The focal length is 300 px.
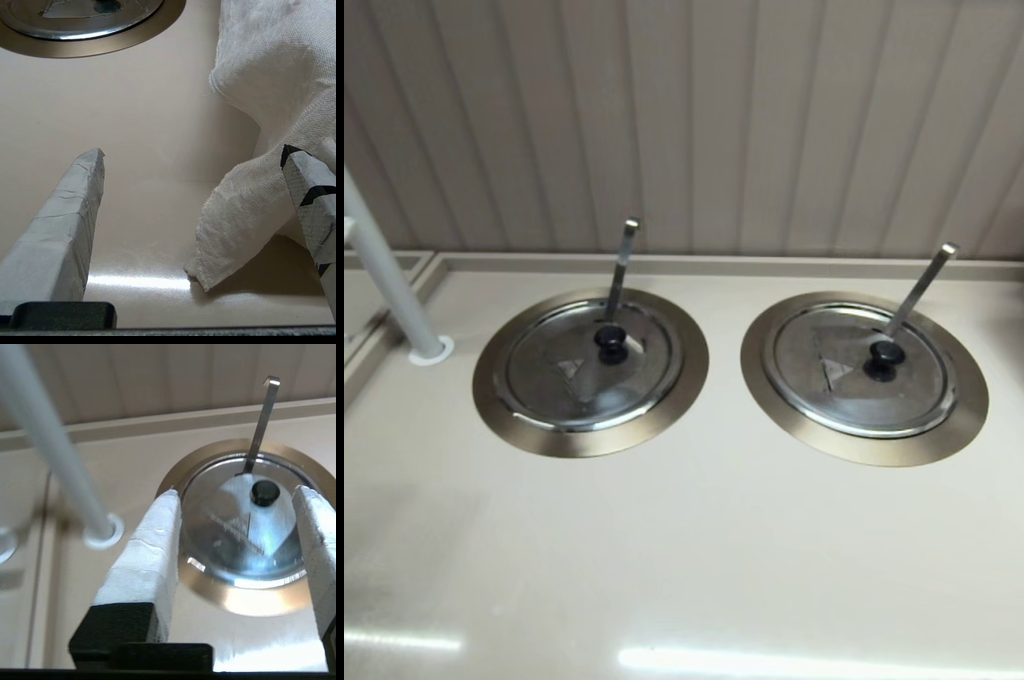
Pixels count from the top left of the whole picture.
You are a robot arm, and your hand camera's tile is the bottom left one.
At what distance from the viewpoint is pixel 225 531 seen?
44.8 centimetres

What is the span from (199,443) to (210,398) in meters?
0.091

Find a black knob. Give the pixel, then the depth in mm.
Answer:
[264, 492], 450 mm

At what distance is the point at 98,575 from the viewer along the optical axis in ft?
1.398

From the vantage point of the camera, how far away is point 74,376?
1.713 ft

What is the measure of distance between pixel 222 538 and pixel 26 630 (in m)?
0.275

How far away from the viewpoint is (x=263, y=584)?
0.395 meters

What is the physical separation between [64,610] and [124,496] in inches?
7.62

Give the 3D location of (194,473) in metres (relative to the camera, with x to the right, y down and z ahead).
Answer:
(0.046, -0.065, 0.516)

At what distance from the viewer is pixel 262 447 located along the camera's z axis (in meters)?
0.530

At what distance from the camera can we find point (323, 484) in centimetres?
46.8

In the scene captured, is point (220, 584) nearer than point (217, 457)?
Yes

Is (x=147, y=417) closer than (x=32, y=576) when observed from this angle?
No

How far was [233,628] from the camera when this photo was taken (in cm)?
37.1

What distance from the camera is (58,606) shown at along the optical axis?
0.407 meters

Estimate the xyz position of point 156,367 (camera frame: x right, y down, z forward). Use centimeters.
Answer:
(-1.7, -24.0, 51.3)

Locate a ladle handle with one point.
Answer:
(263, 419)

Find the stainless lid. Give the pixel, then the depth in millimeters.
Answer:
(238, 540), 437 millimeters

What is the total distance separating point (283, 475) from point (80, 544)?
340mm

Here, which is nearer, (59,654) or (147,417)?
(59,654)
